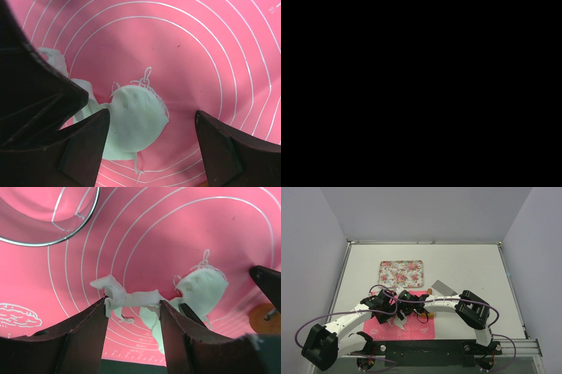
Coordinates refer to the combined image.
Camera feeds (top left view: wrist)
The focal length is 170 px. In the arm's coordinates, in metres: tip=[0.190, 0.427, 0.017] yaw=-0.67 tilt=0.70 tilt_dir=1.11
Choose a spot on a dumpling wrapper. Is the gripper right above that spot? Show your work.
Dumpling wrapper: pixel (136, 124)
Where the gripper would land: (153, 112)
Error right in the image ≈ -0.016 m
Error up in the image ≈ -0.013 m
Image right, in the arm's axes = (cos(yaw), sin(yaw)) = (cos(-0.67), sin(-0.67)) = (0.784, -0.621)
Image up, in the arm's axes = (-sin(yaw), cos(yaw)) = (0.621, 0.784)
Move = error right × image right + error up × image up = -0.016 × (0.784, -0.621) + (-0.013) × (0.621, 0.784) = (-0.021, 0.000) m
Target = tip + move = (0.190, 0.427) + (-0.021, 0.000) = (0.169, 0.427) m
Distance to move = √((-0.021)² + 0.000²) = 0.021 m
Lined up (within 0.02 m)? 0.021 ≥ 0.02, so no
